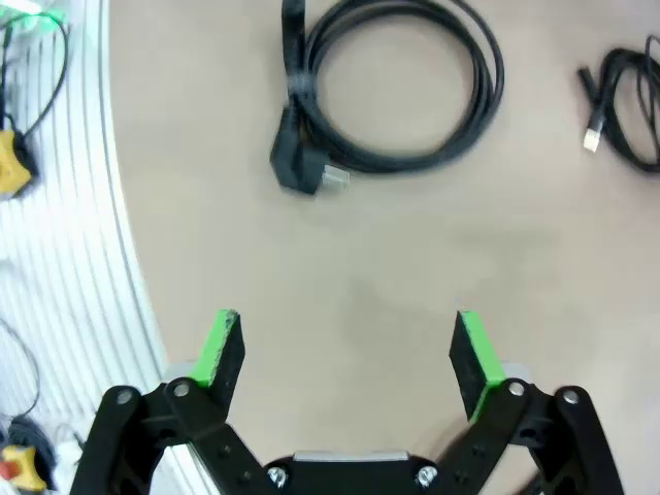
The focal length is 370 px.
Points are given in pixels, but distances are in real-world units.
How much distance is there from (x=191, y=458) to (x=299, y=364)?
33.0cm

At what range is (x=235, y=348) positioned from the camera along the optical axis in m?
0.134

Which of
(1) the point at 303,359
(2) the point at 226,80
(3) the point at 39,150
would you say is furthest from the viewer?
(3) the point at 39,150

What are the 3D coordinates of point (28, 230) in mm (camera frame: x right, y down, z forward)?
(-448, -38, 419)

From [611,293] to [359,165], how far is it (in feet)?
0.852

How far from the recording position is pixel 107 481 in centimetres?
6.3

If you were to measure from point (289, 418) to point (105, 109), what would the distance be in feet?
1.397

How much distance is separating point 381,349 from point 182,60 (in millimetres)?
276

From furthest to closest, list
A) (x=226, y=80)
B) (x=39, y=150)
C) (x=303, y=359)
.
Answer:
1. (x=39, y=150)
2. (x=303, y=359)
3. (x=226, y=80)

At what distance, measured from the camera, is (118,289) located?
1.407 ft

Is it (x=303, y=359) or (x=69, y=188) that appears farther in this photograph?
(x=69, y=188)

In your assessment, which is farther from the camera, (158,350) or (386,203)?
(158,350)

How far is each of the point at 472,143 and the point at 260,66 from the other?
16.6 cm

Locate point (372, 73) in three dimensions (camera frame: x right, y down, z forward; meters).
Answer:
(0.030, -0.134, 0.250)

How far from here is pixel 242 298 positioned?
0.911ft

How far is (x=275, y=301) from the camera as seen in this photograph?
0.911ft

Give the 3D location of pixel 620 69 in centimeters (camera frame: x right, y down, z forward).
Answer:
(26.5, -17.1, 23.4)

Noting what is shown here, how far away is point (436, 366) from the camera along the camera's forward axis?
0.285 meters

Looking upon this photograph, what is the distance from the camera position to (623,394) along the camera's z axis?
11.50 inches

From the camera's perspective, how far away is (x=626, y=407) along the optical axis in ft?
0.968

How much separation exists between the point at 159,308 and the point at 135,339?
0.689ft

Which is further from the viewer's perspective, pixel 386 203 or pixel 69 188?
pixel 69 188

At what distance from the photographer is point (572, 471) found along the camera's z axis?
0.068 metres
